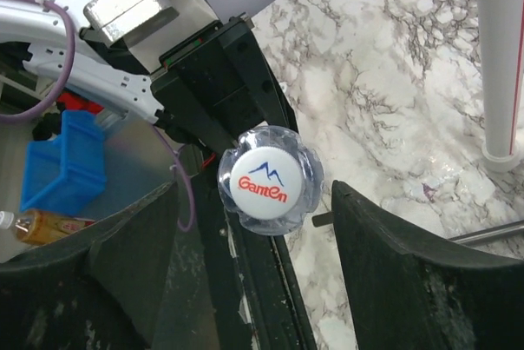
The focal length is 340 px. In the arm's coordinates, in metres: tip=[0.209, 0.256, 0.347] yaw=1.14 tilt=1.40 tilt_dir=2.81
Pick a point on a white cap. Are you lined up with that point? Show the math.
White cap: pixel (267, 175)
Going straight down, the gripper lands at: (253, 188)
Error right in the picture ~ 0.009 m
Error up in the picture ~ 0.002 m
Picture right, in the arm's axes = (cos(yaw), sin(yaw)) = (cos(1.14), sin(1.14)) = (0.418, 0.909)
Picture up, in the arm's axes = (-sin(yaw), cos(yaw)) = (-0.909, 0.418)
Move = error right * picture right + error up * picture up = 0.009 * (0.418, 0.909) + 0.002 * (-0.909, 0.418) = (0.002, 0.009) m
Goal = tip + move = (0.209, 0.256) + (0.002, 0.009) = (0.211, 0.265) m
Length of the move = sqrt(0.002**2 + 0.009**2) = 0.009 m
Lined up (within 0.02 m)? 0.009 < 0.02, so yes
